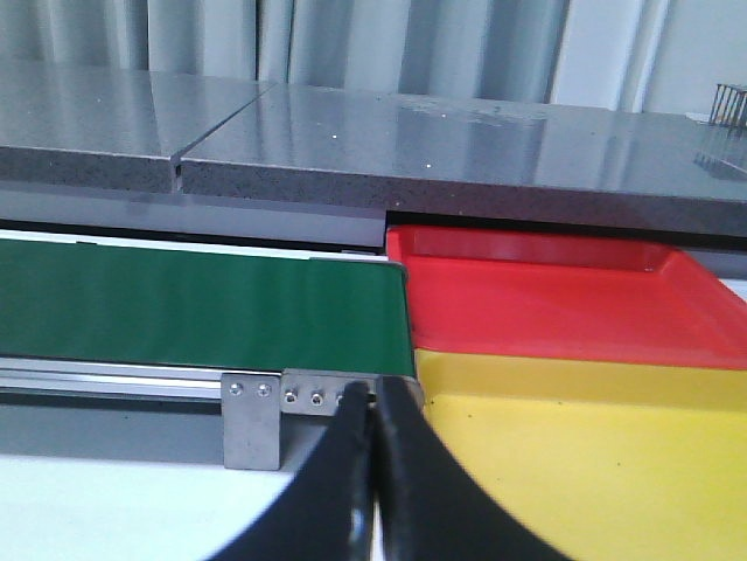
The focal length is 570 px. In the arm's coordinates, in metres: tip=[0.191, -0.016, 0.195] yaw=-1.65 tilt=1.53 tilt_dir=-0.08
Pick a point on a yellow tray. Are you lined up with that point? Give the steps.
Yellow tray: pixel (584, 444)
Spot straight below the gripper: below the picture
Error right in the picture ~ 0.142 m
Error up in the picture ~ 0.214 m
Picture right, in the arm's axes = (cos(yaw), sin(yaw)) = (cos(-1.65), sin(-1.65)) = (-0.079, -0.997)
Picture up, in the arm's axes = (-sin(yaw), cos(yaw)) = (0.997, -0.079)
Move = error right * picture right + error up * picture up = 0.142 * (-0.079, -0.997) + 0.214 * (0.997, -0.079) = (0.202, -0.158) m
Target = tip + move = (0.191, -0.016) + (0.202, -0.158) = (0.393, -0.174) m
Length of the move = sqrt(0.202**2 + (-0.158)**2) = 0.256 m
Lined up (within 0.02 m)? 0.256 >= 0.02, so no
